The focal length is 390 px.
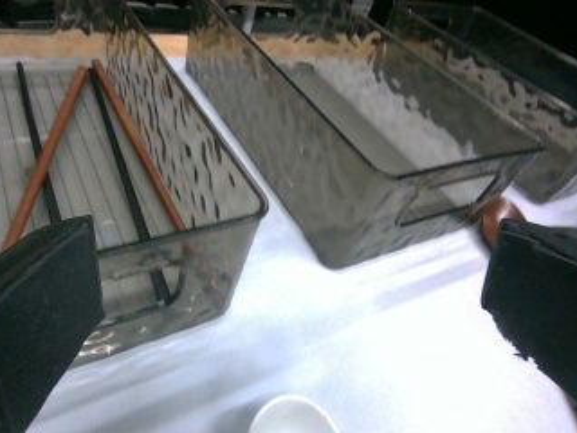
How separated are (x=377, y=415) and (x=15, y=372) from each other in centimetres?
17.1

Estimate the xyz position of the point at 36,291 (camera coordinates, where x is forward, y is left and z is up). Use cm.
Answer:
(6.2, 4.2, -1.3)

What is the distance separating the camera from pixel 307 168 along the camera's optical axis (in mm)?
238

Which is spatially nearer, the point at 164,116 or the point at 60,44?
the point at 164,116

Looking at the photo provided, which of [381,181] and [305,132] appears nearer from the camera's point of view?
[381,181]

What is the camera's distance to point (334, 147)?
0.695 feet

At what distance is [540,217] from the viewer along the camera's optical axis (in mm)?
356

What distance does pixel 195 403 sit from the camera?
0.546ft

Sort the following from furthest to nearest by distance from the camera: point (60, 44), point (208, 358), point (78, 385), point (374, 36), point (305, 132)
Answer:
point (374, 36) → point (60, 44) → point (305, 132) → point (208, 358) → point (78, 385)

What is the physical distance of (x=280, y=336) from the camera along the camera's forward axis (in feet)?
0.662

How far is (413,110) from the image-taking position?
1.141 ft

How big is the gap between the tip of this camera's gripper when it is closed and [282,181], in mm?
153

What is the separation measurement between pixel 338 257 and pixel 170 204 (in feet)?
0.347

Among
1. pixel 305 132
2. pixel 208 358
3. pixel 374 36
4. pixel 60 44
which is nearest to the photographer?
pixel 208 358

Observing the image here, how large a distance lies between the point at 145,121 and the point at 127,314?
151 mm

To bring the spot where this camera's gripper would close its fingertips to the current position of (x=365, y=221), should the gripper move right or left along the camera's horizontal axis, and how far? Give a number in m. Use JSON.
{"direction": "right", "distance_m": 0.041}

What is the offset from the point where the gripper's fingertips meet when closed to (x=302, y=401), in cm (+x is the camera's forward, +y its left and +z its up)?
(4.5, -0.6, -6.7)

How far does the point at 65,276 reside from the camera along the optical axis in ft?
0.230

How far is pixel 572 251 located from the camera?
74 mm

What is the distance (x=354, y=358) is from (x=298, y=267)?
0.060 metres

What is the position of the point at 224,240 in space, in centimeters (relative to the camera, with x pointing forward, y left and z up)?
(14.7, 2.4, -0.9)

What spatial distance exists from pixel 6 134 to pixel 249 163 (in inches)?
6.47

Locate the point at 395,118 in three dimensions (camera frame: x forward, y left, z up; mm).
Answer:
(364, -96, 89)

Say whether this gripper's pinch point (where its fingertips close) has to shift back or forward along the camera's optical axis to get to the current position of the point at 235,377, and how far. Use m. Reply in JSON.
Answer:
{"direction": "forward", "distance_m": 0.066}

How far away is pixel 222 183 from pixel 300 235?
3.46 inches

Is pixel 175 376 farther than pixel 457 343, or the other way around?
pixel 457 343

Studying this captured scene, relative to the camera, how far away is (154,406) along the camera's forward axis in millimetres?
160
